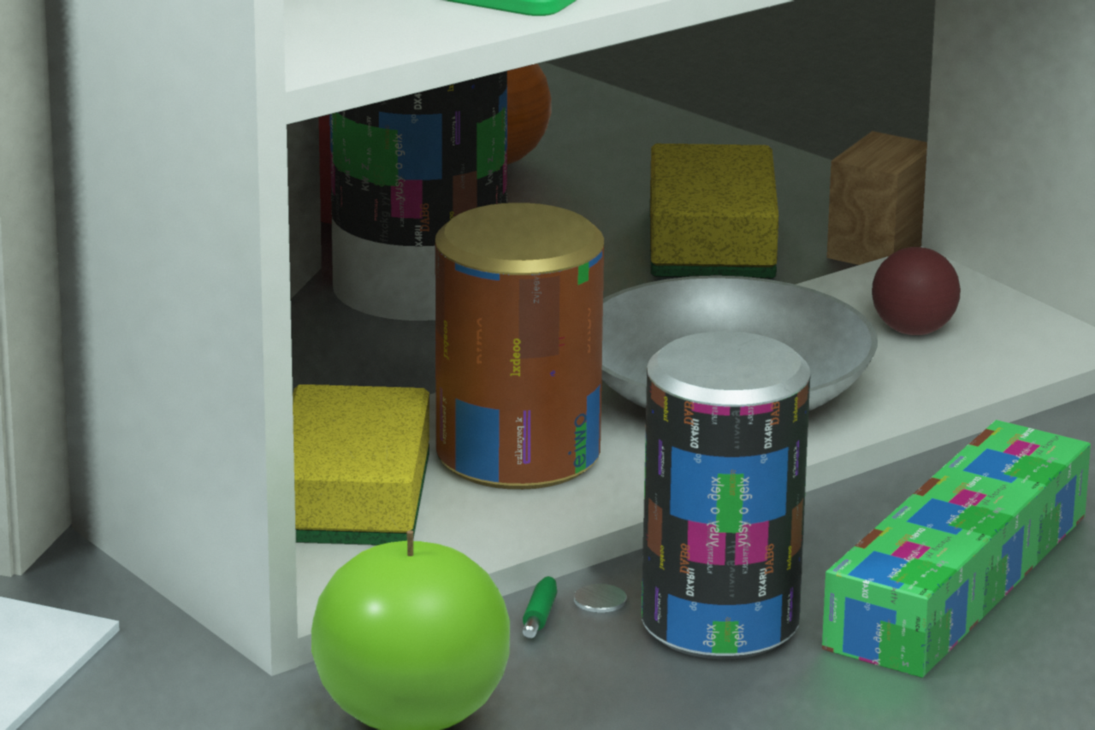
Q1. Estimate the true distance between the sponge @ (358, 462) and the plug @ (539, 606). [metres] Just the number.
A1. 0.10

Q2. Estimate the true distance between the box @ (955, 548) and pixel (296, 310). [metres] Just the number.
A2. 0.44

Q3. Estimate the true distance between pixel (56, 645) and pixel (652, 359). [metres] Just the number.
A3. 0.27

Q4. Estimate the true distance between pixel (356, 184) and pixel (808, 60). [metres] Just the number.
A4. 3.03

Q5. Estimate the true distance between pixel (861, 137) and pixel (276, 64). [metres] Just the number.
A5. 3.18

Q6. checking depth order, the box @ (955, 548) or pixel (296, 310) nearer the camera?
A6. box @ (955, 548)

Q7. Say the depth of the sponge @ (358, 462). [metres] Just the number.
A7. 1.54

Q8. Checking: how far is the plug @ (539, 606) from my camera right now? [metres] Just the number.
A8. 1.50

